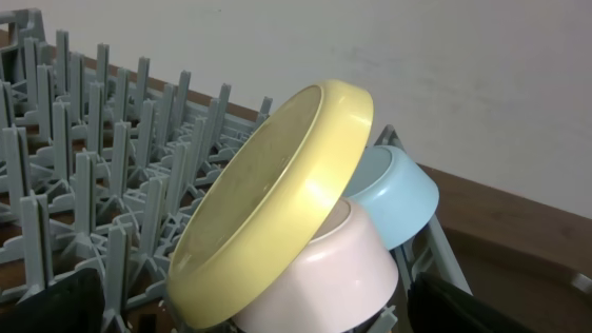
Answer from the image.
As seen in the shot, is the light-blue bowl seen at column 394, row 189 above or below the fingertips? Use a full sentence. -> In the shot, the light-blue bowl seen at column 394, row 189 is above the fingertips.
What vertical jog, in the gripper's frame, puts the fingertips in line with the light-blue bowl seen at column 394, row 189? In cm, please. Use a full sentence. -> For the arm to point straight at the light-blue bowl seen at column 394, row 189, its up/down shift in the tool frame is 6.2 cm down.
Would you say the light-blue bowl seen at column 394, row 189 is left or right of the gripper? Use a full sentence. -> To center on the light-blue bowl seen at column 394, row 189, the arm must translate right.
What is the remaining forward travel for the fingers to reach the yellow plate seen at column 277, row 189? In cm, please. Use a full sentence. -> In the gripper's forward direction, the gap from the tips to the yellow plate measures 5.8 cm.
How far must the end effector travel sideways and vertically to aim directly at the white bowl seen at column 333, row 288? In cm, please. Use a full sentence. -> In the wrist camera view, aligning the jaws with the white bowl seen at column 333, row 288 takes a move of 4.2 cm to the right and 7.0 cm down.
